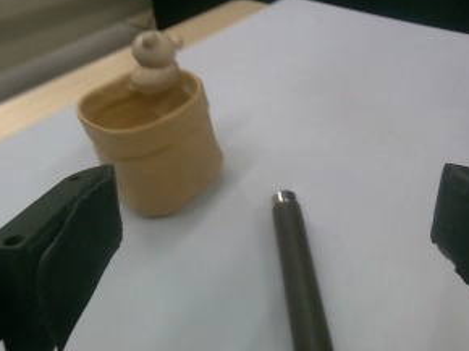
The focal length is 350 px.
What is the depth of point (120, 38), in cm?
180.8
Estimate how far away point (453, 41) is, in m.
0.432
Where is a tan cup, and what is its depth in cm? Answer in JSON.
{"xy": [149, 131], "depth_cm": 19.0}
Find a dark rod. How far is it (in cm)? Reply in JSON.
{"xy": [309, 330], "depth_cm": 16.8}
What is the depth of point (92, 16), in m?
1.497
